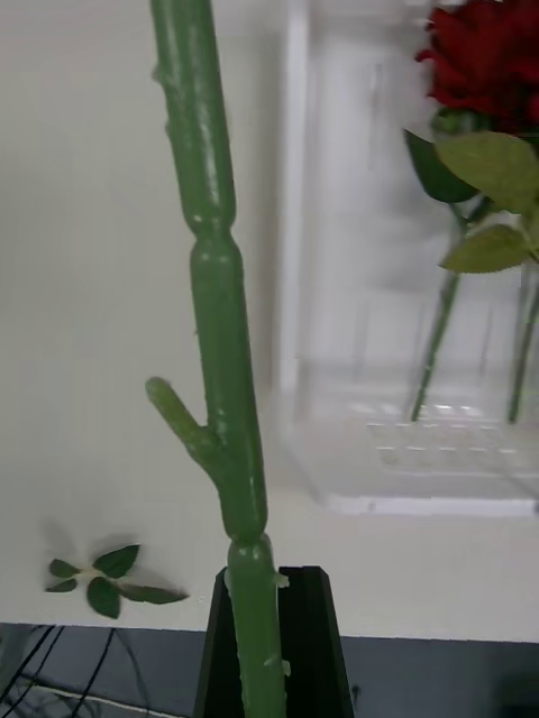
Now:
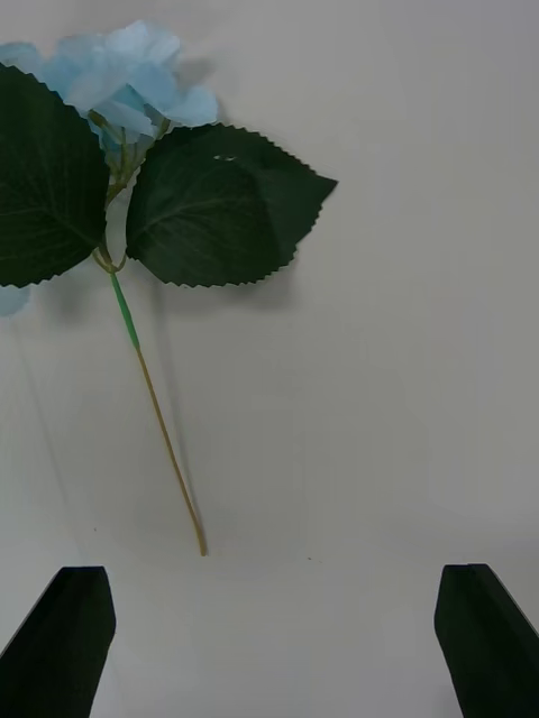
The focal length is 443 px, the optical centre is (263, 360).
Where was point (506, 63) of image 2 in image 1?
[55, 161]
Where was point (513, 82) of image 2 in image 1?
[59, 172]
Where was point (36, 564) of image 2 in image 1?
out of view
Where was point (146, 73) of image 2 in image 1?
out of view
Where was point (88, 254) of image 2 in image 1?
out of view
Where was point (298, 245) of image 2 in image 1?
out of view
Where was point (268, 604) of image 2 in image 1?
out of view
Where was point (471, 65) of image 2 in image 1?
[39, 157]
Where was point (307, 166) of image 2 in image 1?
out of view
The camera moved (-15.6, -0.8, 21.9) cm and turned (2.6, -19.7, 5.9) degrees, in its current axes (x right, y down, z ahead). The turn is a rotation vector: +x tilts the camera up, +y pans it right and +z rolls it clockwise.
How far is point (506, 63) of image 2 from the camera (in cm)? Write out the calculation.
In image 1: (55, 161)
Lens distortion: too large to triangulate
Depth by eye ≈ 18.4 cm
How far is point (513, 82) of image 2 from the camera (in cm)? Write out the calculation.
In image 1: (59, 172)
Lens distortion: small
Without the rotation = (59, 172) rotated by (-2.6, 19.7, -5.9) degrees = (211, 224)
Shift in x = 211 − 513 = -302 px
Pixels from centre = 211 − 263 = -52 px
Depth = (focal length × move right − pixels from centre × move ahead) / shift = (443 × (-15.6) − (-52) × 21.9) / (-302) = (-6910.8 − (-1138.8)) / (-302) = -5772 / (-302) = 19.1 cm
